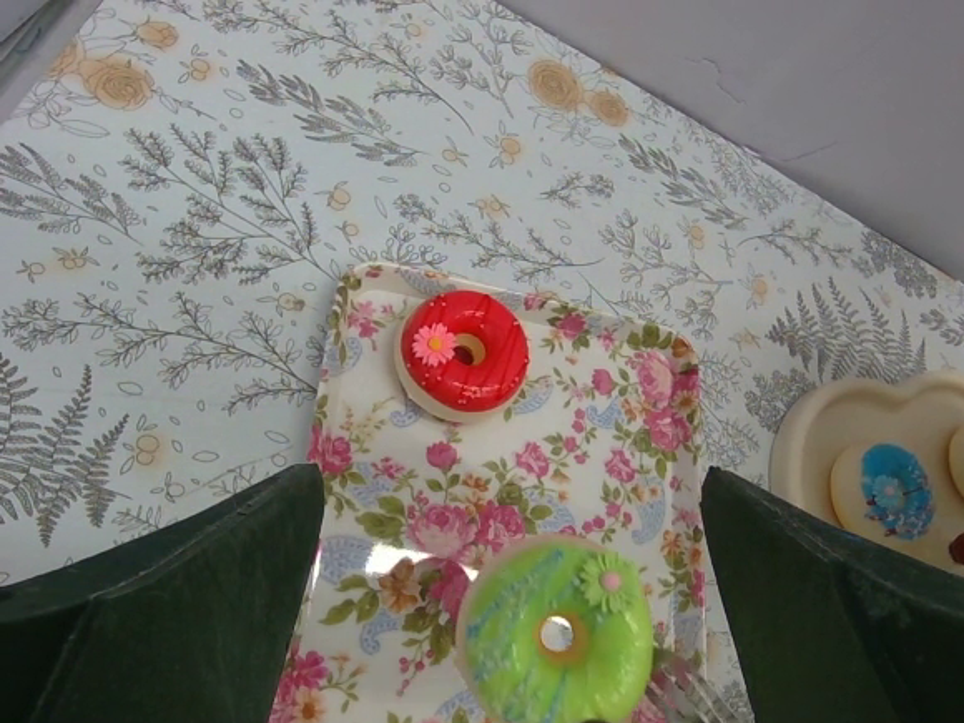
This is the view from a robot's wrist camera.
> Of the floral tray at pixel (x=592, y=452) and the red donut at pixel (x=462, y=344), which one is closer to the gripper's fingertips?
the red donut
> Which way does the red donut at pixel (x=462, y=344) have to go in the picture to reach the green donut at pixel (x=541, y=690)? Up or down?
down
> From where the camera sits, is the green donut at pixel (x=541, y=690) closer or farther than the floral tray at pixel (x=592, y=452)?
closer
